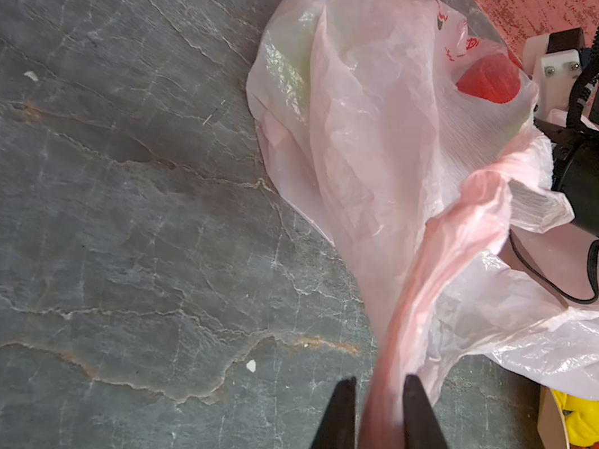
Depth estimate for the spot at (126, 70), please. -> 24.8 cm
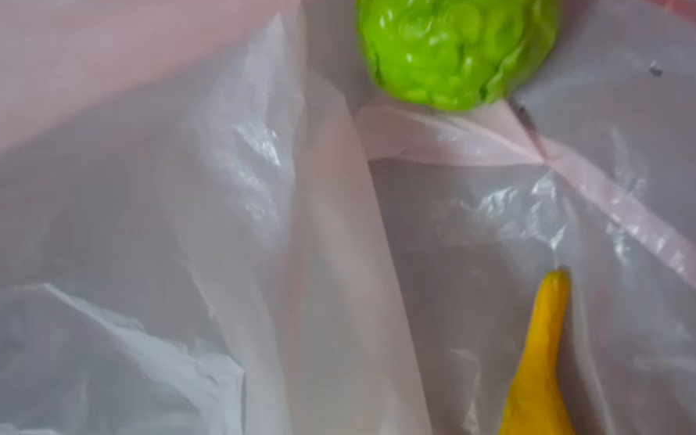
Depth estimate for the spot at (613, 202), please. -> 17.7 cm
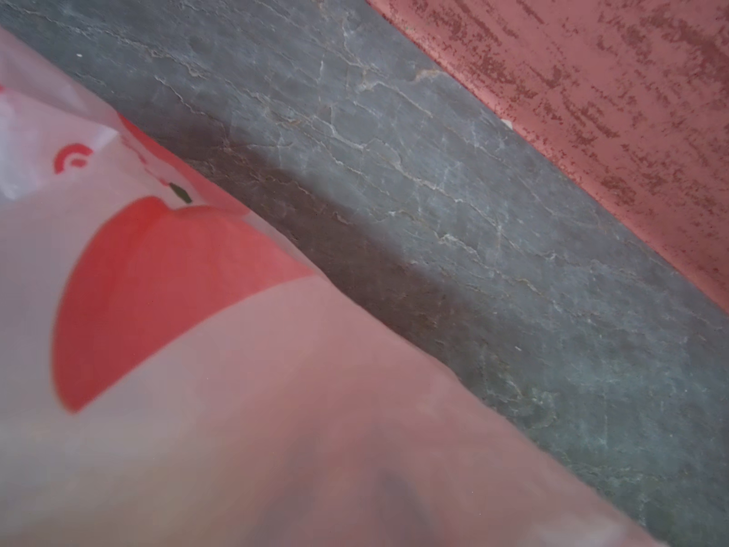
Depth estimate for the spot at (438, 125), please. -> 28.9 cm
